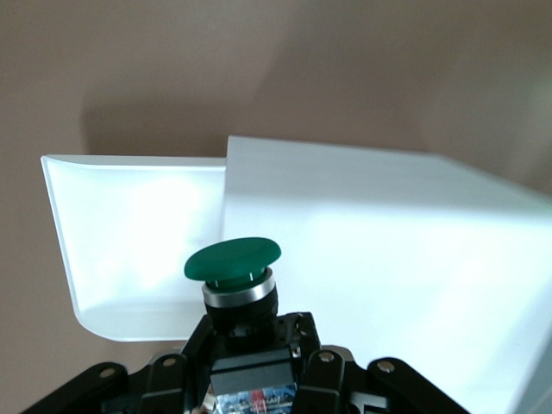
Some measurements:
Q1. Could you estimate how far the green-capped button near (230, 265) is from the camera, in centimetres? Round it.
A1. 12 centimetres

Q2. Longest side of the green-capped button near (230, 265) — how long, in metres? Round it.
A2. 0.04 metres

